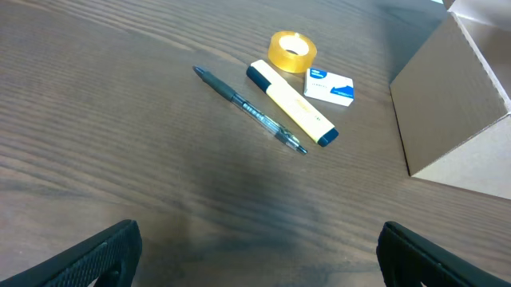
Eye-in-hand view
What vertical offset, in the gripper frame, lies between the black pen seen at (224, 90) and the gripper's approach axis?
In the eye-in-hand camera, the up/down gap between the gripper's aim and the black pen seen at (224, 90) is 7 mm up.
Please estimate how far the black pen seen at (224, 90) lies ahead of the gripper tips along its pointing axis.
For the fingertips to be even with the black pen seen at (224, 90), the arm must advance 181 mm.
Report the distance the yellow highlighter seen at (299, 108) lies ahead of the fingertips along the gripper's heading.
The approach depth from the fingertips to the yellow highlighter seen at (299, 108) is about 174 mm.
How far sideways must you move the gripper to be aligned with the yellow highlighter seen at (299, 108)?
The left/right gap between the gripper fingers and the yellow highlighter seen at (299, 108) measures 41 mm to the right.
